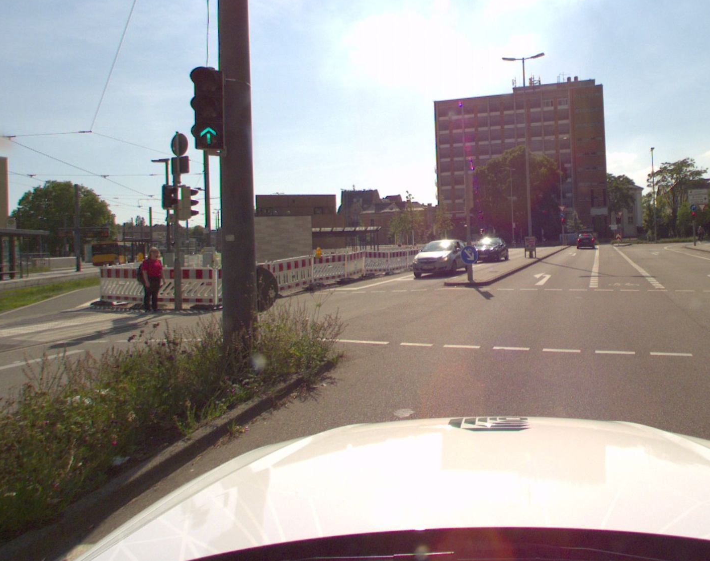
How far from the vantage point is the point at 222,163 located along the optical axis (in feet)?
18.6

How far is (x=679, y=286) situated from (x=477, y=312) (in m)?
6.75

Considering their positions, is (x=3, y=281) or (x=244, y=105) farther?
(x=3, y=281)

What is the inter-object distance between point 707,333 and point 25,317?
15.4 metres

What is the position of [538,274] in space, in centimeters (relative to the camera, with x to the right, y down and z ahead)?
(688, -13, 1739)

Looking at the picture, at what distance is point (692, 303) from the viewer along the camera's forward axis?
891cm

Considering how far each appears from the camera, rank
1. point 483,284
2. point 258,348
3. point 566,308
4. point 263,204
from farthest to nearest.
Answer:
1. point 263,204
2. point 483,284
3. point 566,308
4. point 258,348

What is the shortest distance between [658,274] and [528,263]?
7.57m

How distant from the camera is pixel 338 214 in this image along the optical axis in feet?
174

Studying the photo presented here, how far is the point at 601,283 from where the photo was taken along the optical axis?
13.4 meters

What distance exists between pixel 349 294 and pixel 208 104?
33.3 ft

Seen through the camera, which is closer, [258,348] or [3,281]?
[258,348]

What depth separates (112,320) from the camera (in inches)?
512

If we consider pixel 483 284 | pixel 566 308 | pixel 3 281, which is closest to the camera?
pixel 566 308

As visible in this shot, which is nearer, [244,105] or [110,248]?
[244,105]

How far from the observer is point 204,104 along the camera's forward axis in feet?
17.5

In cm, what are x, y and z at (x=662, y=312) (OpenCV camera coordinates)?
(574, 68, 816)

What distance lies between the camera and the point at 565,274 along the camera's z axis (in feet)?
55.7

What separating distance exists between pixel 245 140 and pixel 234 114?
285 millimetres

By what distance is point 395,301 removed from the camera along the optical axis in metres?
12.2

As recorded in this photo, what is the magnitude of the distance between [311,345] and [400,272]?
1817 centimetres

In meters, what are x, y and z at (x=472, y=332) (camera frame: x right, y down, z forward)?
(1.89, 0.83, 7.67)

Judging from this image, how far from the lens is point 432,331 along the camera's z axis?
7.99 meters
